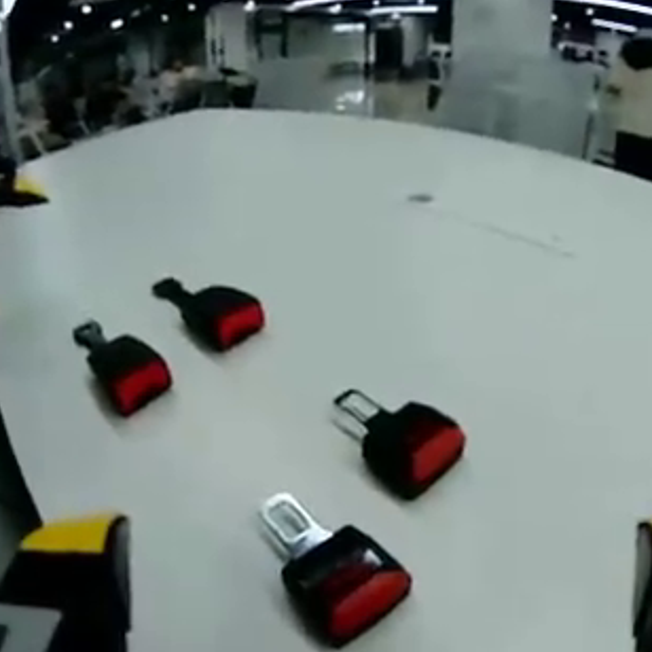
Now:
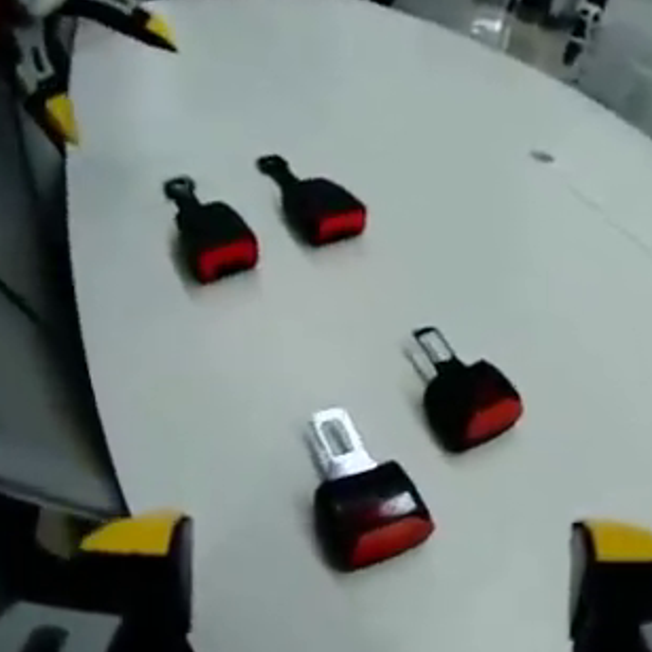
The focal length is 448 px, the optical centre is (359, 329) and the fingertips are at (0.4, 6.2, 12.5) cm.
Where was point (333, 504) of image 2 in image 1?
[301, 583]
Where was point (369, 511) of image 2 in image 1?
[339, 579]
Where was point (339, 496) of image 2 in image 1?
[305, 573]
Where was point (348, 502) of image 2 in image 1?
[315, 577]
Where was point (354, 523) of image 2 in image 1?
[328, 596]
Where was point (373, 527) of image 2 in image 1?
[347, 594]
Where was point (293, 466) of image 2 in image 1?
[254, 558]
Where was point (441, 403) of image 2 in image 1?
[380, 456]
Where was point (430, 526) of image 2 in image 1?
[406, 577]
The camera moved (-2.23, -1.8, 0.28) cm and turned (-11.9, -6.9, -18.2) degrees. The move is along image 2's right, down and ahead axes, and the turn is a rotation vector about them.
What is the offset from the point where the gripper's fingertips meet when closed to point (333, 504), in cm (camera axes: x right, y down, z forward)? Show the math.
In image 1: (301, 583)
Lens distortion: too large to triangulate
Depth ≈ 20.5 cm
Right of the camera ≈ -1.3 cm
Down from the camera ≈ 8.5 cm
From the fingertips = (right, down, depth) − fingertips = (-1.3, 8.5, 20.5) − (0.4, 6.2, 12.5) = (-1.7, 2.3, 8.0) cm
If I closed now, would that point be between the fingertips? no
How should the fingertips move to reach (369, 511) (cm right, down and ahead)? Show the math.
In image 1: (339, 579)
Lens distortion: too large to triangulate
Depth ≈ 20.3 cm
Right of the camera ≈ 0.5 cm
Down from the camera ≈ 8.7 cm
From the fingertips = (right, down, depth) − fingertips = (0.5, 8.7, 20.3) − (0.4, 6.2, 12.5) = (0.1, 2.5, 7.8) cm
If I closed now, would that point be between the fingertips? no
